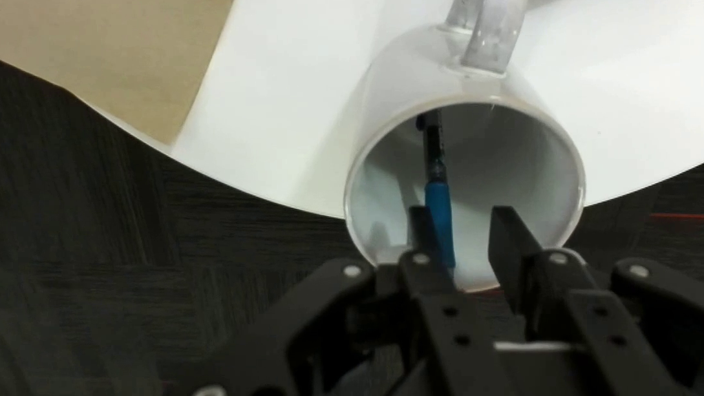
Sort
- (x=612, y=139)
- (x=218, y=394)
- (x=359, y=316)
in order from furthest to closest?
(x=612, y=139)
(x=359, y=316)
(x=218, y=394)

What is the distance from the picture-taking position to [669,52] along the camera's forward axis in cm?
26.8

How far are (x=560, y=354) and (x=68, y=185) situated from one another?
1.336 m

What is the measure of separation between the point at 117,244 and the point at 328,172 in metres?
1.164

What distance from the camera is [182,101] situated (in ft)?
0.942

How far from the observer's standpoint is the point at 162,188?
1.196 metres

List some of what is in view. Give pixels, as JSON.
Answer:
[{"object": "white mug", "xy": [402, 75]}, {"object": "pen", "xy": [438, 204]}]

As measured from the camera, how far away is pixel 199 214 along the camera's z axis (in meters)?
1.233

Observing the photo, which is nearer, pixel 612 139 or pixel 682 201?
pixel 612 139

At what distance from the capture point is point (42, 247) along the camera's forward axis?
1318mm

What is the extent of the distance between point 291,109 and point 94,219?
1.155 metres

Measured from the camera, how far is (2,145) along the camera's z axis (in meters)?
1.155

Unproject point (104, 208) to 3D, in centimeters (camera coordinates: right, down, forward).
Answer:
(-62.7, 2.7, 123.8)

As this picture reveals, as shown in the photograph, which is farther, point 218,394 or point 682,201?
point 682,201

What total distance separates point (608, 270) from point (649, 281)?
4.432ft

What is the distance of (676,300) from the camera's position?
10.5 cm

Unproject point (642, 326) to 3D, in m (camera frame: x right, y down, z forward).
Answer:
(0.072, 0.032, 0.116)

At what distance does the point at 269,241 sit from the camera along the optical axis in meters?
1.276
